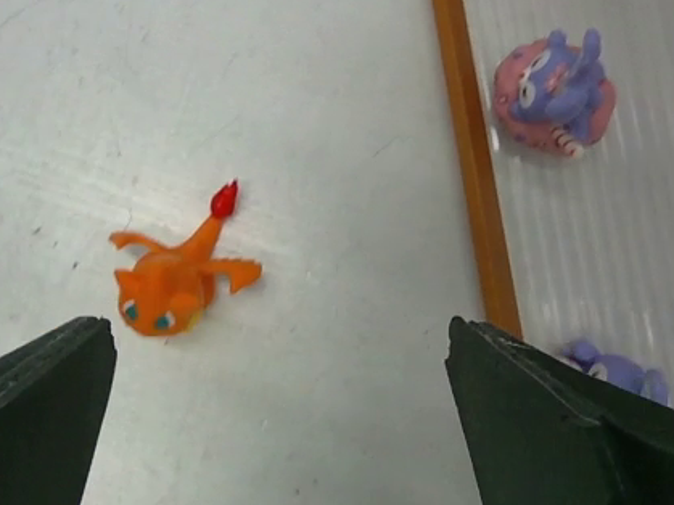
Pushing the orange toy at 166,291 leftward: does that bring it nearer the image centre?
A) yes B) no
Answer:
B)
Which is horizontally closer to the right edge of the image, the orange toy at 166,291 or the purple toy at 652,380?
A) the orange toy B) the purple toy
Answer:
B)
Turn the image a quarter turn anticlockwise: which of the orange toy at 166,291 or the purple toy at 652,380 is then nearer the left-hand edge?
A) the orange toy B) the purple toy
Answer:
A)
